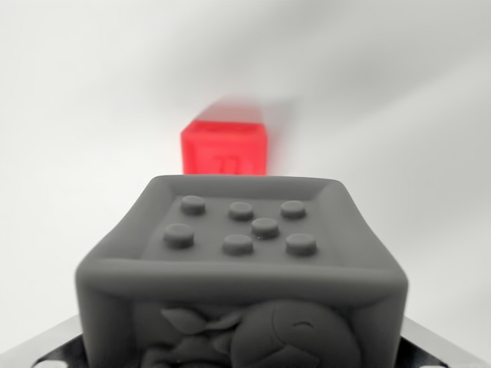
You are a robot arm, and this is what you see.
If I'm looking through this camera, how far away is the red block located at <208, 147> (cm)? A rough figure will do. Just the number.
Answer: 24
